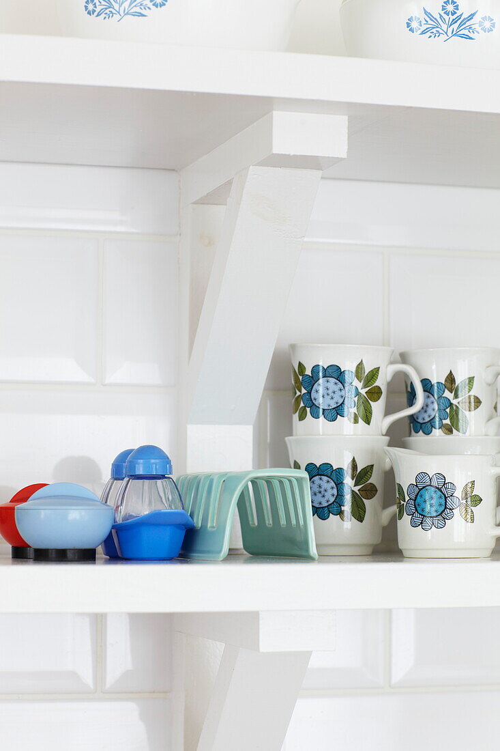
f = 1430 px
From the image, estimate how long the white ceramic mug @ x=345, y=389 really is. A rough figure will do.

Maybe 10 centimetres.

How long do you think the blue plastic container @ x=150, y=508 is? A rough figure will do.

I'd put the blue plastic container @ x=150, y=508 at 8 centimetres.

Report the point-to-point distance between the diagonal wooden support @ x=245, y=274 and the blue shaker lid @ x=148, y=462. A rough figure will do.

15 centimetres or so.

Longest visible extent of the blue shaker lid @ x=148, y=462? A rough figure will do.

Probably 3 centimetres.

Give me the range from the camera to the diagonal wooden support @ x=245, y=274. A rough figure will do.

I'd estimate 103 centimetres.

